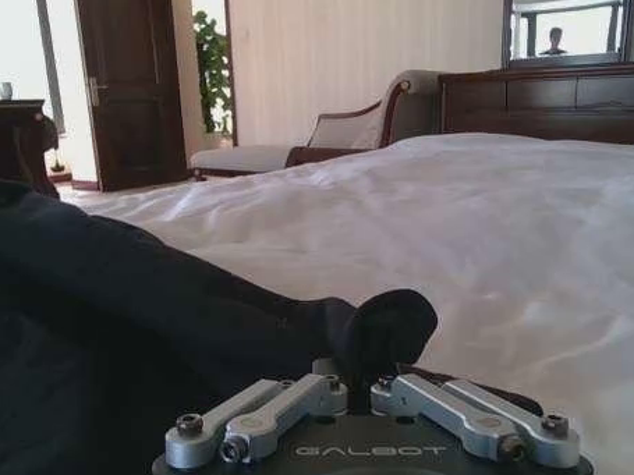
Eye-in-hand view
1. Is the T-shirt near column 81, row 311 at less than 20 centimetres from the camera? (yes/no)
no
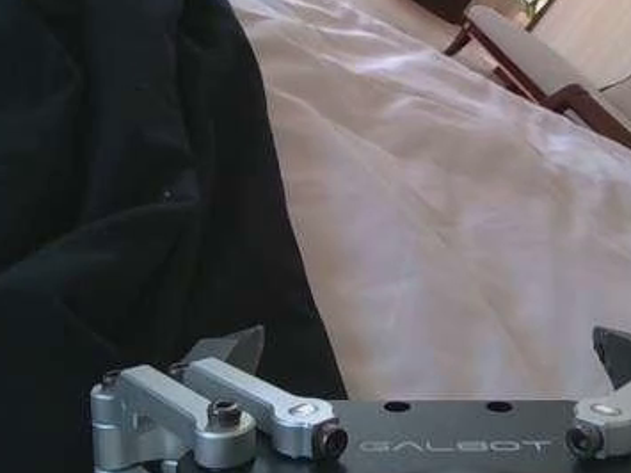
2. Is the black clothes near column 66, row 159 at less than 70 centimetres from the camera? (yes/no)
yes
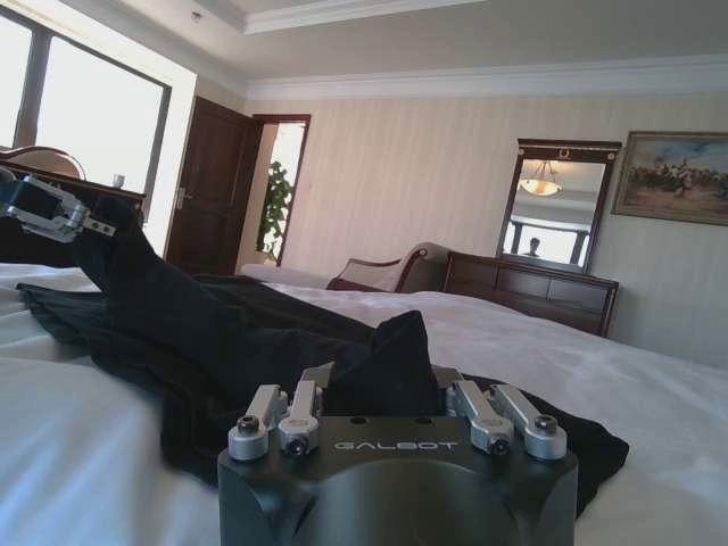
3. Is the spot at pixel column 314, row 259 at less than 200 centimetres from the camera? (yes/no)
no
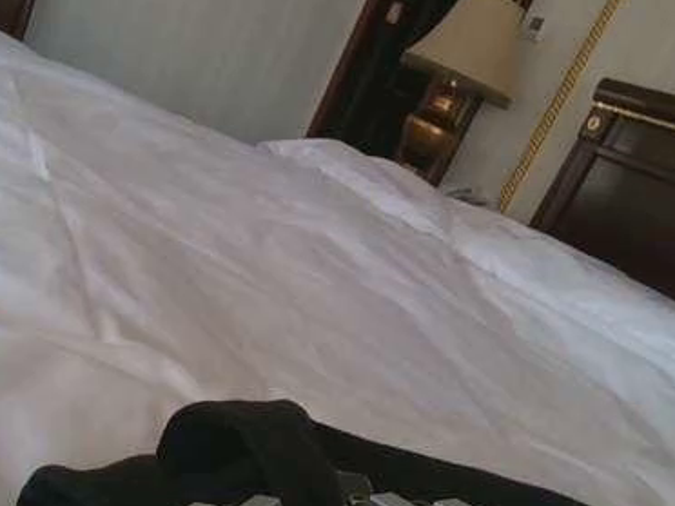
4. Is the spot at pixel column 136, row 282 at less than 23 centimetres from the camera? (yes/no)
no
